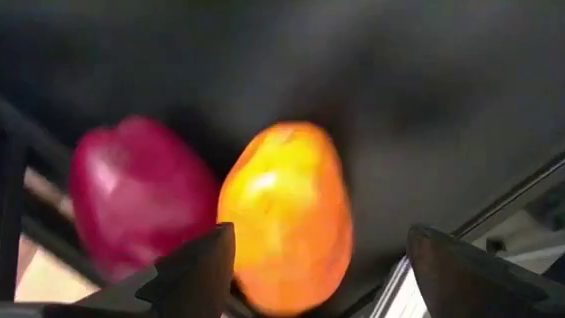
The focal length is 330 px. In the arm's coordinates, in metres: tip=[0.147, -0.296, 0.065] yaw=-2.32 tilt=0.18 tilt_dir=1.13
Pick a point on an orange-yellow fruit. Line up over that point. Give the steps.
Orange-yellow fruit: pixel (286, 216)
Where the gripper would land: (338, 164)
Error right in the image ≈ -0.021 m
Error up in the image ≈ -0.011 m
Image right, in the arm's axes = (cos(yaw), sin(yaw)) = (cos(-2.32), sin(-2.32)) = (-0.681, -0.732)
Image up, in the arm's axes = (-sin(yaw), cos(yaw)) = (0.732, -0.681)
Move = error right × image right + error up × image up = -0.021 × (-0.681, -0.732) + (-0.011) × (0.732, -0.681) = (0.006, 0.023) m
Target = tip + move = (0.147, -0.296) + (0.006, 0.023) = (0.153, -0.273) m
Distance to move = √(0.006² + 0.023²) = 0.024 m
Lined up to begin with (within 0.02 m)? 0.024 ≥ 0.02, so no
